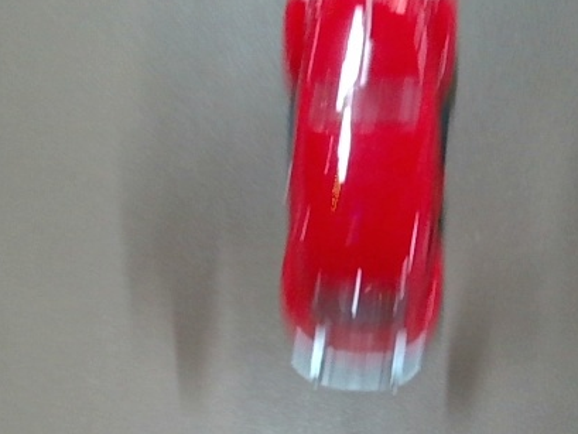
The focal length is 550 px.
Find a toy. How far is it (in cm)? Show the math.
Pixel: (366, 166)
Opposite edges: (291, 163), (442, 165)
Apparent size = √((442 - 291)² + (165 - 163)²) = 151 px
Physical size ≈ 3.7 cm
Depth = focal length × physical size / apparent size = 550 × 3.7 / 151 = 13.5 cm
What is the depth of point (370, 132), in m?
0.125
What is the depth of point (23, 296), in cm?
18.0
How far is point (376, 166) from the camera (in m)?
0.126
